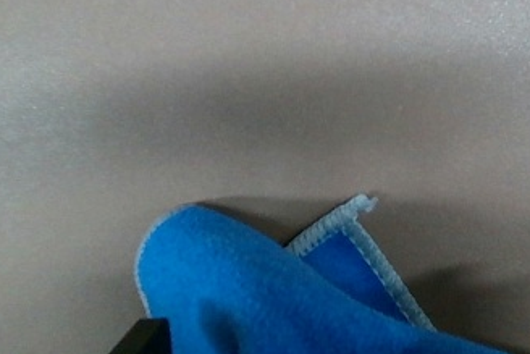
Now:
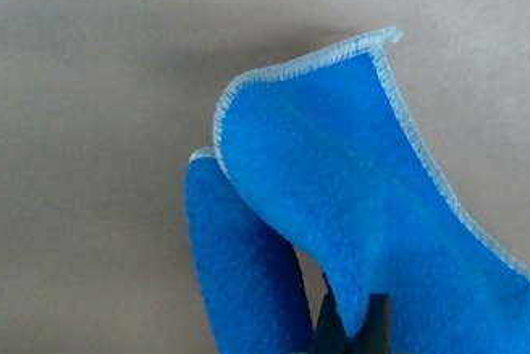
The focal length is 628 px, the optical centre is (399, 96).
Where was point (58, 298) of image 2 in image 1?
out of view
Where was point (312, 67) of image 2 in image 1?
moved
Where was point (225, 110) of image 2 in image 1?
moved
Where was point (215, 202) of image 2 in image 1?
moved
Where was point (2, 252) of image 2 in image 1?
out of view
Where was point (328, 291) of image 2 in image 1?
on the gripper
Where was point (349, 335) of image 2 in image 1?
on the gripper
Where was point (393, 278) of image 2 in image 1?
moved
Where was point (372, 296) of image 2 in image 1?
on the gripper
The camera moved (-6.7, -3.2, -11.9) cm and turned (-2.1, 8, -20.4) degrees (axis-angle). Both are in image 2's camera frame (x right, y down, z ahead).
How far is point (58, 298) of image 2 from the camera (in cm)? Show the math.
Same point in image 1: out of view, so can't triangulate
Depth by eye ≈ 30.7 cm
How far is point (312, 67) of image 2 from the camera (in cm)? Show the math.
Same point in image 1: it moved, so can't triangulate
Depth by eye ≈ 20.5 cm
